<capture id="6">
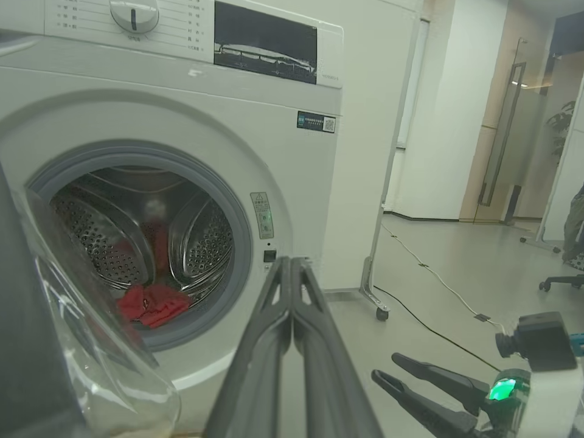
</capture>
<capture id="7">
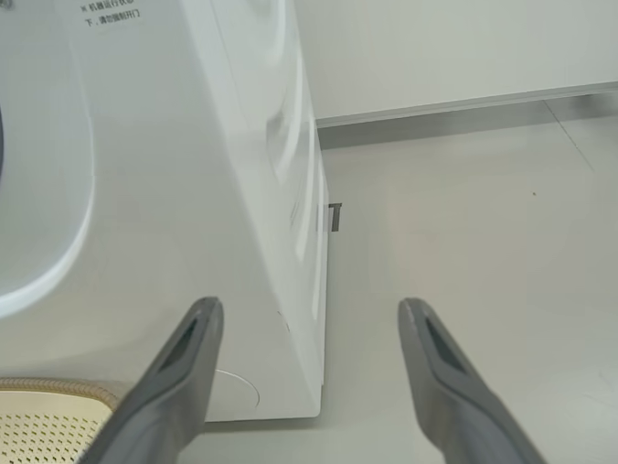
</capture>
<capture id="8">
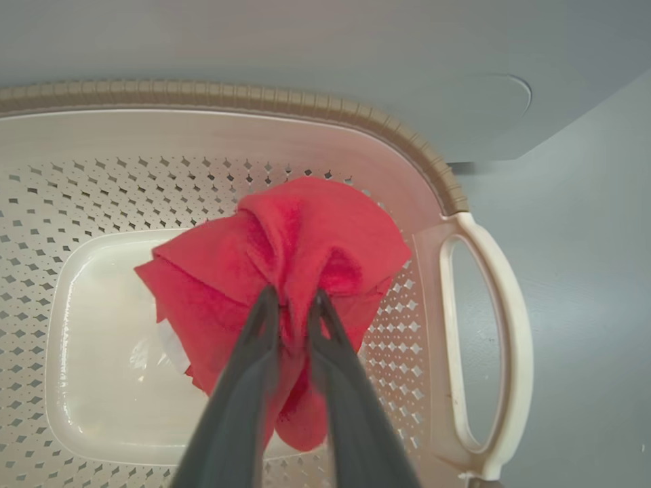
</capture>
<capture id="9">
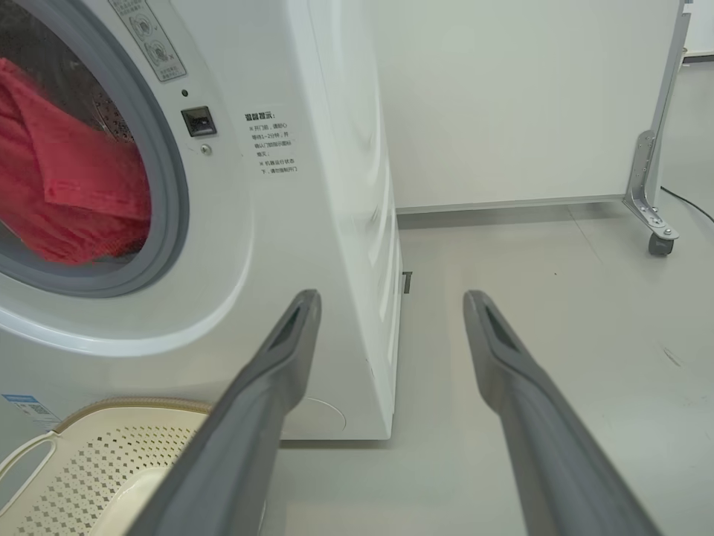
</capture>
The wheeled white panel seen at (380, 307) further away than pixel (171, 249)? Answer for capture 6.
Yes.
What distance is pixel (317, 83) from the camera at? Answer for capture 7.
Roughly 32.6 inches from the viewpoint.
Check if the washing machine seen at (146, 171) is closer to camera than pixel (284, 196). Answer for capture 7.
Yes.
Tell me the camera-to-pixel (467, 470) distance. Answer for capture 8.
It's about 4.8 inches away.
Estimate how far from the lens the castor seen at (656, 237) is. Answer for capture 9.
Somewhere near 28.6 inches.
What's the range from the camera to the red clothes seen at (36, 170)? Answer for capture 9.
Roughly 11.5 inches.
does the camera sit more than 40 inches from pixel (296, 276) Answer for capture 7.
No.
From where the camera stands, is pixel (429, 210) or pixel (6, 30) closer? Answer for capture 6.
Pixel (6, 30) sits closer.
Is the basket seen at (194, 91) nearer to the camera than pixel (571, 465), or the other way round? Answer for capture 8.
I'd say the basket seen at (194, 91).
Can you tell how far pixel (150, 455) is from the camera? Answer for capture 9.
Approximately 20.5 inches.
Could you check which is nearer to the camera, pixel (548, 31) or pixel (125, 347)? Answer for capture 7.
Pixel (125, 347) is the nearer one.
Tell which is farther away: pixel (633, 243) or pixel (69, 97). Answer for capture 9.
Pixel (633, 243) is more distant.
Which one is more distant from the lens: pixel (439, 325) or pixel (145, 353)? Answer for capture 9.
It would be pixel (439, 325).
